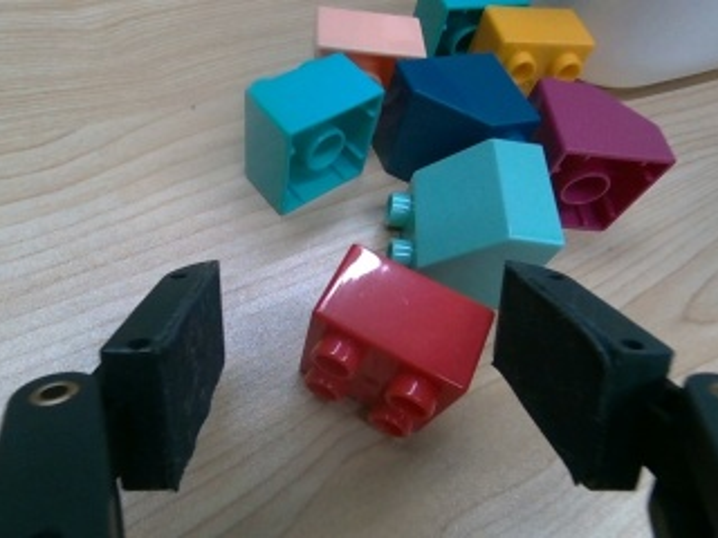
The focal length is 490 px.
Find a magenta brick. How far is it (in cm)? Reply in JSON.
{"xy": [602, 153], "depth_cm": 12.4}
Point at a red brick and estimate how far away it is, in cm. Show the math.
Location: (398, 337)
Endpoints: (314, 309), (467, 385)
Size in pixels = sqrt((467 - 314)^2 + (385 - 309)^2) = 171 px
Physical size ≈ 3.1 cm
Depth = focal length * physical size / size in pixels = 490 * 3.1 / 171 = 8.9 cm
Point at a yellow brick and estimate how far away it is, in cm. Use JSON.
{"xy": [535, 43], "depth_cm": 14.7}
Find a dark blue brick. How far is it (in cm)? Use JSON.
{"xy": [454, 106], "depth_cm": 12.7}
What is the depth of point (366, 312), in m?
0.092
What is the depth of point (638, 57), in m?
0.165
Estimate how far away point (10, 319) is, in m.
0.115
